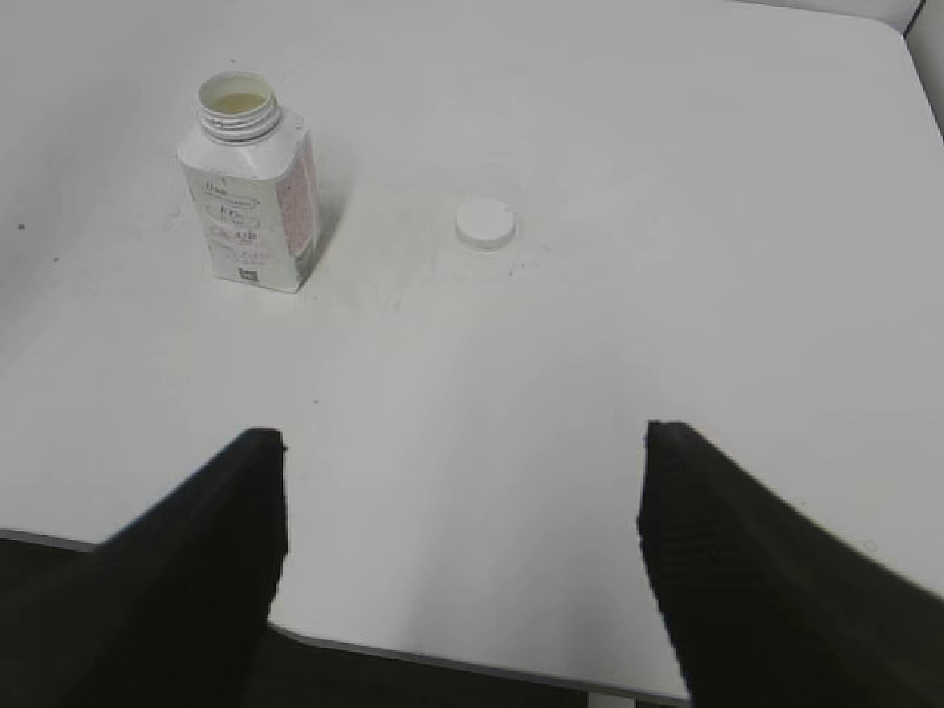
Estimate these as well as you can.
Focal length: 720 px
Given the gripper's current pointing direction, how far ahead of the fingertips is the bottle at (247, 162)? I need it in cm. 26.3
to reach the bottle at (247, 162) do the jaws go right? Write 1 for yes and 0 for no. 0
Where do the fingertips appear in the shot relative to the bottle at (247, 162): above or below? below
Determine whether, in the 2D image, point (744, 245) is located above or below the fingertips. above
